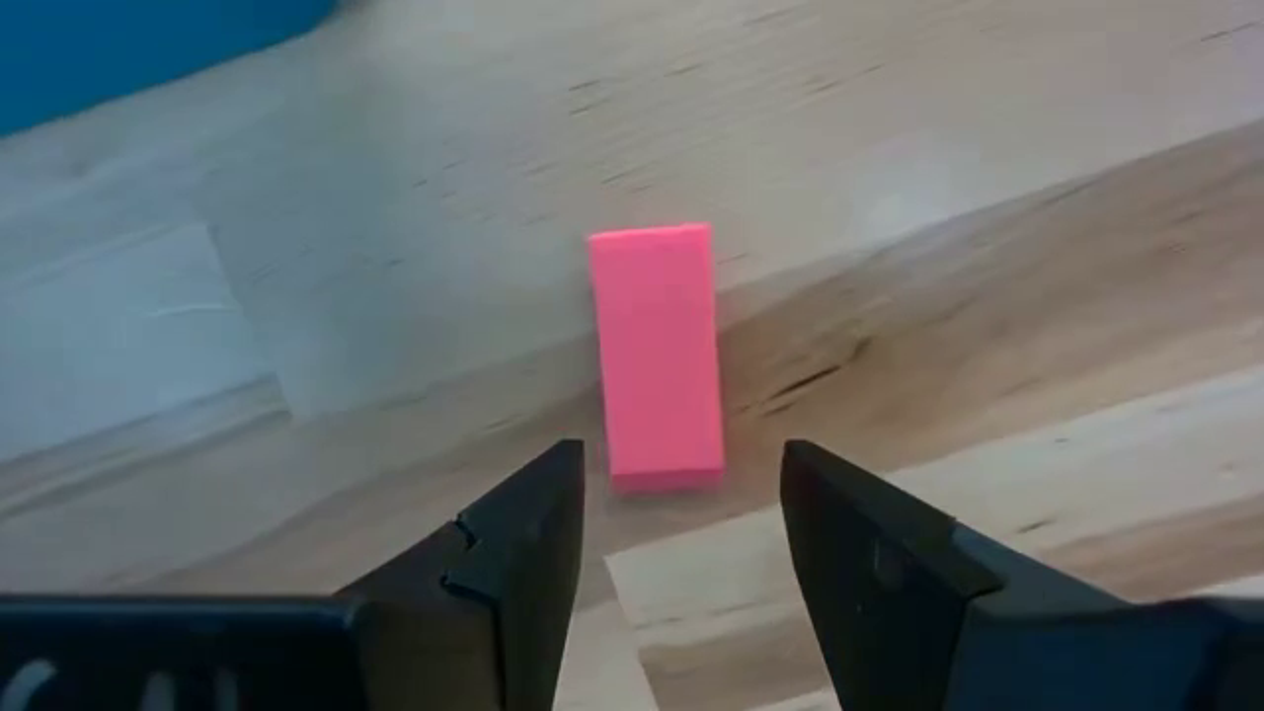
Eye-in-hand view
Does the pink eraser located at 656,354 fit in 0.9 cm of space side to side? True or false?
false

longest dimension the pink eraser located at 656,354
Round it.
5 cm

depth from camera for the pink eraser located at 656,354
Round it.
12 cm

